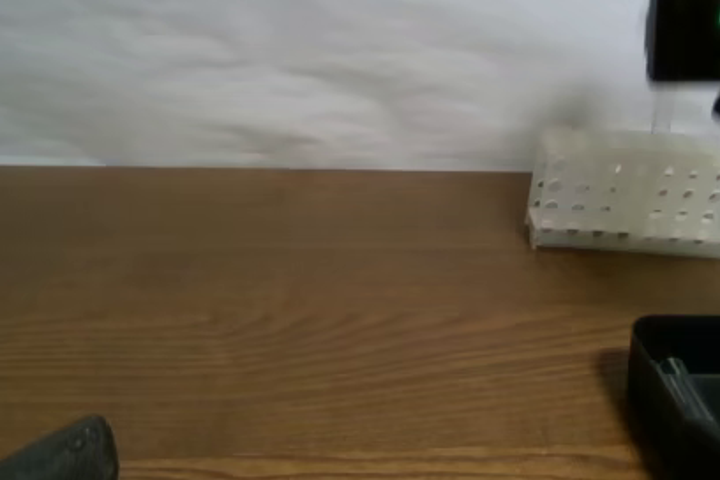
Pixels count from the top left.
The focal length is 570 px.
The rack at (648, 193): how far in front of the fingers, along the direction the hand points? 37.6 centimeters.
Is the rack at (648, 193) located on the left relative to the gripper in this image? No.
